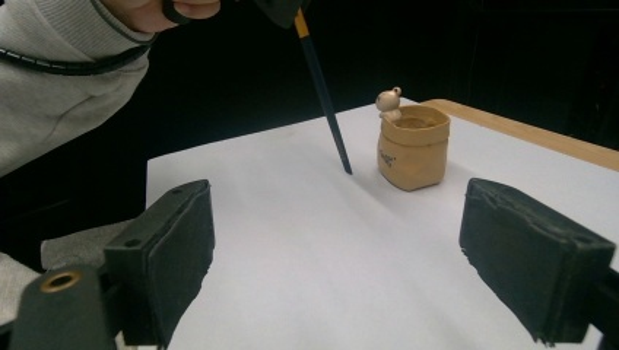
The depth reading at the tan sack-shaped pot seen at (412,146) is 333mm.
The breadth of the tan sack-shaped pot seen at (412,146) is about 76mm.
